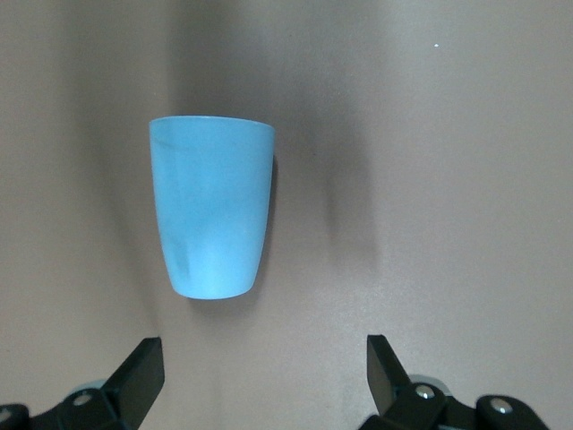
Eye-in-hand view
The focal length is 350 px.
Of the spot at pixel column 158, row 214 and the spot at pixel column 266, row 81, the one sitting further away is the spot at pixel column 266, row 81.
The camera depth at the cup at column 211, row 214 is 0.198 metres.
The distance from the camera to the spot at pixel column 12, row 221 is 0.281 metres.
Measured from the camera, the spot at pixel column 448, row 181 is 0.241 metres away.
The vector from the spot at pixel column 448, row 181 to the cup at column 211, row 214 has a length of 0.163 metres.
The spot at pixel column 441, row 295 lies at a distance from the spot at pixel column 12, row 221 of about 0.339 metres.
The spot at pixel column 441, row 295 sits 0.242 metres from the camera.
The spot at pixel column 422, row 156 sits 0.243 metres from the camera.
